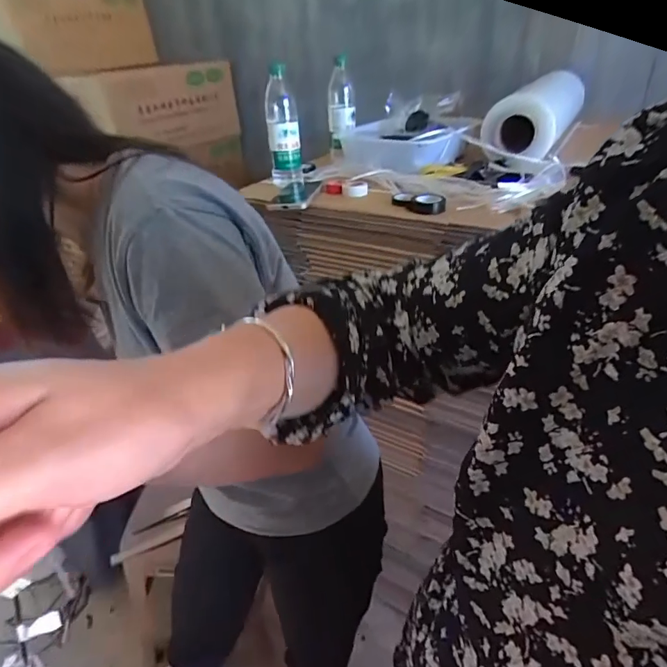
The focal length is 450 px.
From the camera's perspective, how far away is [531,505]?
0.267 m

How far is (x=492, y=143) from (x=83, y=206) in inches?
29.82

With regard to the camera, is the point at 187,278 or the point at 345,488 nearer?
the point at 187,278

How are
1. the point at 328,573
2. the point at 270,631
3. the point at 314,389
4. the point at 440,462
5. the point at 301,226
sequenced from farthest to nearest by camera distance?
the point at 270,631
the point at 440,462
the point at 301,226
the point at 328,573
the point at 314,389

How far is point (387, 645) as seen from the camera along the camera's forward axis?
3.963ft

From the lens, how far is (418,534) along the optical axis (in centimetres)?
106.8

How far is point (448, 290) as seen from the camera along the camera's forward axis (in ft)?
1.006

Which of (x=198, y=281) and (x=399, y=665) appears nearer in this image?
(x=198, y=281)

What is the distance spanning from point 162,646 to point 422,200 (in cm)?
127.3

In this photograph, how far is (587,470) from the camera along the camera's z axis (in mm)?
239

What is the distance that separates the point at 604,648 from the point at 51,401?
0.289 meters

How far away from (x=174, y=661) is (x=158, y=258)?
38.59 inches

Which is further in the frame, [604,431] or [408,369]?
[408,369]

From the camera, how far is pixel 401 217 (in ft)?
2.385

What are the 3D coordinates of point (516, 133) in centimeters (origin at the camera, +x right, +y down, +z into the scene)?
(36.1, -39.4, 88.0)

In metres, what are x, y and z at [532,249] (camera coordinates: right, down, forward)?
(0.120, -0.051, 0.269)

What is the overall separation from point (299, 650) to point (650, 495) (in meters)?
0.831

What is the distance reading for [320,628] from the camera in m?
0.793

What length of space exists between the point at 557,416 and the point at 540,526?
0.067 m

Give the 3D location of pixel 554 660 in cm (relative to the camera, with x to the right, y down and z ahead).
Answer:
(12.6, 18.5, 25.3)

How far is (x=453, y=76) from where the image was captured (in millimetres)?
1121

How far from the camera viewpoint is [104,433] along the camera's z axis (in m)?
0.145

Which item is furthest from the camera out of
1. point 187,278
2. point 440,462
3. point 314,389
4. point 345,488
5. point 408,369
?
point 440,462
